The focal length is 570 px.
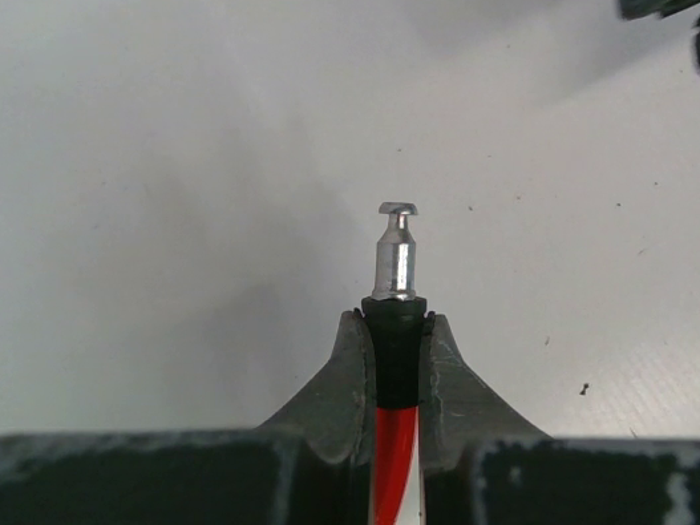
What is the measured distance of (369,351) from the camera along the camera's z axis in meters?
0.114

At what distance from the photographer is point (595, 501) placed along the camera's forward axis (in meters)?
0.031

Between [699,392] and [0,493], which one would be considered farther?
[699,392]

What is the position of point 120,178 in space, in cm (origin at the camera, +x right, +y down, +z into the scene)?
(-7.5, -2.8, 19.7)

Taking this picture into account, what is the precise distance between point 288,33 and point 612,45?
12.3 cm

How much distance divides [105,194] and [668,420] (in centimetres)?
20.4

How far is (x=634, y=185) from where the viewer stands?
0.200m

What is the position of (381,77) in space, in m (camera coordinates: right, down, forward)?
(0.012, -0.067, 0.205)

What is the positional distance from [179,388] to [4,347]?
0.055m

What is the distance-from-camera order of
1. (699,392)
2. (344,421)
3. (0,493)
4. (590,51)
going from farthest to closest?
(590,51) → (699,392) → (344,421) → (0,493)

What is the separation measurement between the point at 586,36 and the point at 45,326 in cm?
21.5

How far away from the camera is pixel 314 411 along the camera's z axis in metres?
0.086

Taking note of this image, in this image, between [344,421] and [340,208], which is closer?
[344,421]

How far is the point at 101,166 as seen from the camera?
19.7cm

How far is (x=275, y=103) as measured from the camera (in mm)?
202

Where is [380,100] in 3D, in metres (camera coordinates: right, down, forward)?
(0.011, -0.058, 0.203)

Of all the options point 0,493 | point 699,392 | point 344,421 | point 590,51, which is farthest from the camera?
point 590,51

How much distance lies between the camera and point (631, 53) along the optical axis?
8.23 inches

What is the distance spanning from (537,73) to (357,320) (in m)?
0.131

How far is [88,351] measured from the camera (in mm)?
187

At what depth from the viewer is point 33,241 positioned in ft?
0.632

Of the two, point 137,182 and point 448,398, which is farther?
point 137,182

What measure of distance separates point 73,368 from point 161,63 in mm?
105
